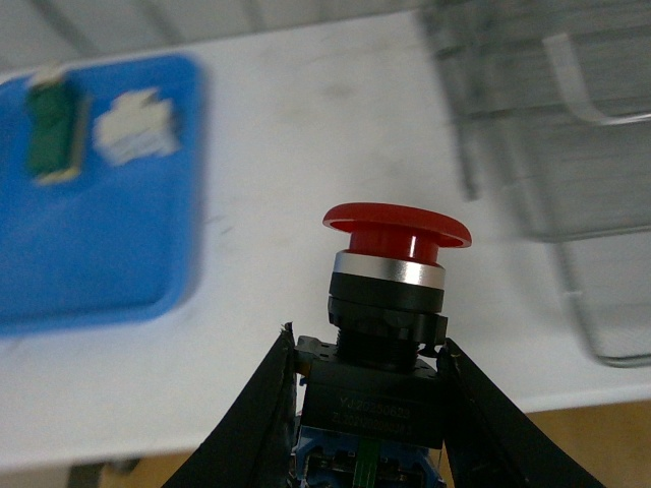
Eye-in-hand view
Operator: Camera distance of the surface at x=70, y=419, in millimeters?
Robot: 335
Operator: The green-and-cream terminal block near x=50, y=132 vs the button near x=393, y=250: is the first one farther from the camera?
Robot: yes
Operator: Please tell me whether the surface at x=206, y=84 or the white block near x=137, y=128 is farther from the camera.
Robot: surface at x=206, y=84
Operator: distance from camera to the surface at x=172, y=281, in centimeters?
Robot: 37.7
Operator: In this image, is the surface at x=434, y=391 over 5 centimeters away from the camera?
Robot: yes
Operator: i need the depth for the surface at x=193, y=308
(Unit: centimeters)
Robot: 36.7
